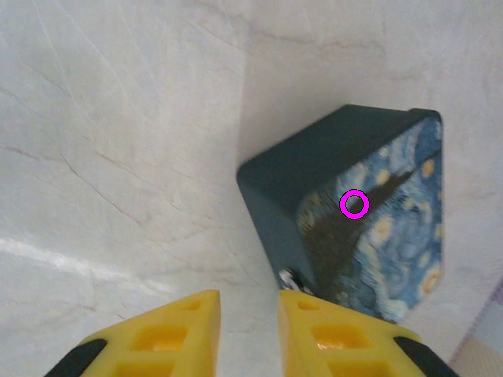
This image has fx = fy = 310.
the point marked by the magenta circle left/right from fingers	Right 6.4 centimeters.
